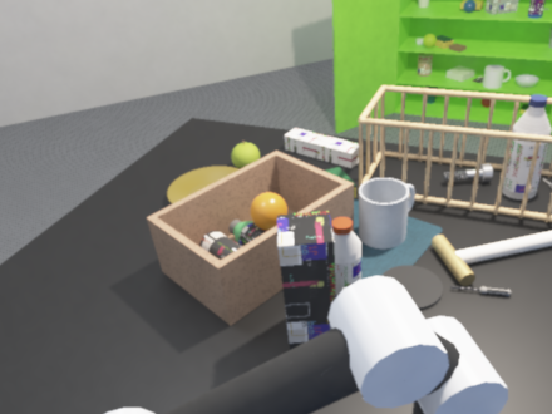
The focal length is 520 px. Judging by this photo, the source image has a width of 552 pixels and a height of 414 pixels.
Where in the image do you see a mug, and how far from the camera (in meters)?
(384,217), 0.905 meters

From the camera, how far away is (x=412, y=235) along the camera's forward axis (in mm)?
969

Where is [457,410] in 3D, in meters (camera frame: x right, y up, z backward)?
(0.165, -0.185, -0.458)

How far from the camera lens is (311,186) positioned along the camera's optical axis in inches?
38.77

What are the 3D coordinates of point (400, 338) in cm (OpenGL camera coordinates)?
(9.7, -10.3, -39.8)

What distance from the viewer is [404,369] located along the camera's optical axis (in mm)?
405

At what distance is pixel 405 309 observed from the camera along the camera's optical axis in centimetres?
42.9

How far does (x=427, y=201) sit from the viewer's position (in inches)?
41.20

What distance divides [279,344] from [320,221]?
0.21 meters

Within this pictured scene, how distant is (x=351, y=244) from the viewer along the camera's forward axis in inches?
30.90

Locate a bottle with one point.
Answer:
(525,149)

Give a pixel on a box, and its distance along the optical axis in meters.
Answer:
(323, 147), 1.221 meters

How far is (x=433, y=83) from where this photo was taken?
2738 mm

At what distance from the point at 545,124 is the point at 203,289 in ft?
2.24

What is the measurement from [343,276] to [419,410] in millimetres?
312

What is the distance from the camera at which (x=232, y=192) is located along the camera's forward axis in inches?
38.68
